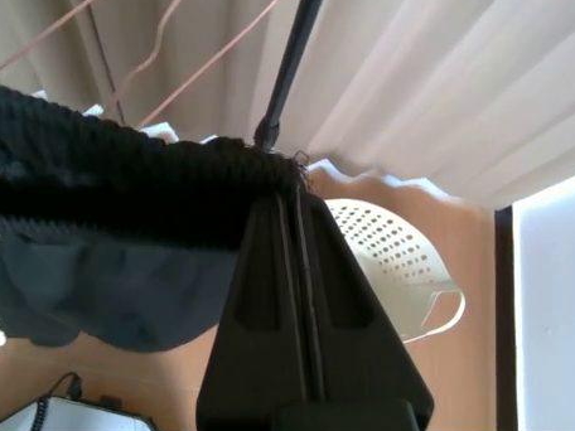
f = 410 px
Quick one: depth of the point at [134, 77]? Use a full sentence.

Seen from the camera, the point at [134, 77] lies at a depth of 3.7 feet.

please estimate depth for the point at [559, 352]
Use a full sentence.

The depth of the point at [559, 352] is 4.0 feet.

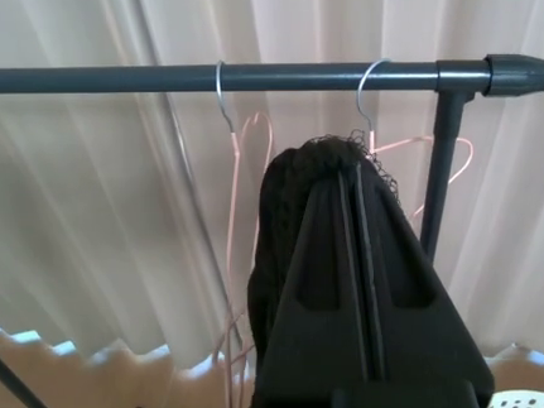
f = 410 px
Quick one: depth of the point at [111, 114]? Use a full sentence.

Seen from the camera, the point at [111, 114] lies at a depth of 2.9 feet.

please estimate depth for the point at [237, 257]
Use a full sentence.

The depth of the point at [237, 257] is 3.5 feet.

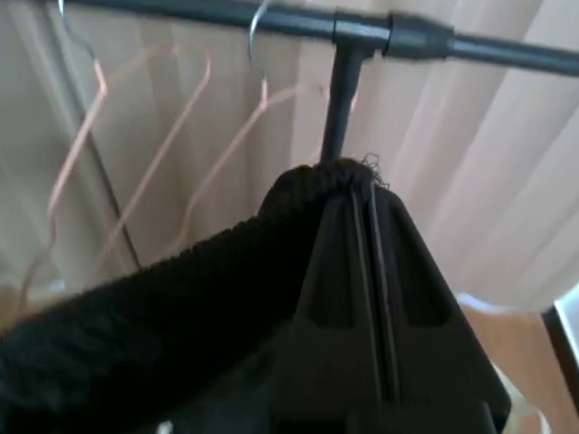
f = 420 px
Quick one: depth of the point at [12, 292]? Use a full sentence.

Seen from the camera, the point at [12, 292] lies at a depth of 4.7 feet.

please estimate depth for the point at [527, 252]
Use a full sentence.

The depth of the point at [527, 252] is 3.9 feet.

